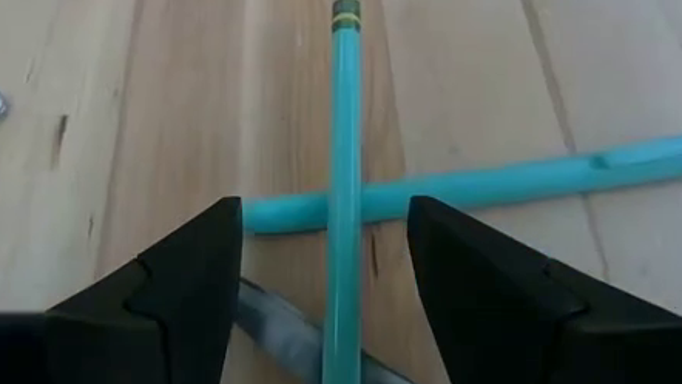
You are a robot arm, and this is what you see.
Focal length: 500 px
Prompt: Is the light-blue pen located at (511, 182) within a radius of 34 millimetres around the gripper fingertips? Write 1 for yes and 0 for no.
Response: 0

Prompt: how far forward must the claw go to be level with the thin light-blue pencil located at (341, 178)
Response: 16 millimetres

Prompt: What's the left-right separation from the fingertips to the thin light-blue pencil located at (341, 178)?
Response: Right: 4 millimetres

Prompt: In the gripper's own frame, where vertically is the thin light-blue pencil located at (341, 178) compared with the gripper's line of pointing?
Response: Up: 3 millimetres

